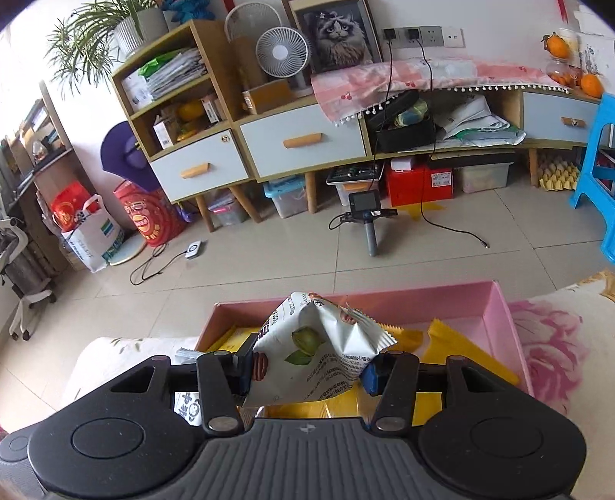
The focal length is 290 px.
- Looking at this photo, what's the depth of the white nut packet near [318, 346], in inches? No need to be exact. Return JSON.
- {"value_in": 4}
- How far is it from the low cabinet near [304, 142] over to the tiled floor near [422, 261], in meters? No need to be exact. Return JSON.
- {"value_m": 0.49}
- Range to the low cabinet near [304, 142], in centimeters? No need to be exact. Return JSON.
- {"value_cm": 81}
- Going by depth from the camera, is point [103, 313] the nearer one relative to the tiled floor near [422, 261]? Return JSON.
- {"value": false}
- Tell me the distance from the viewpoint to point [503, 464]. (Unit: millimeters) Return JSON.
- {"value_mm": 36}
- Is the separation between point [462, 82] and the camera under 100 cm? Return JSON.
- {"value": true}
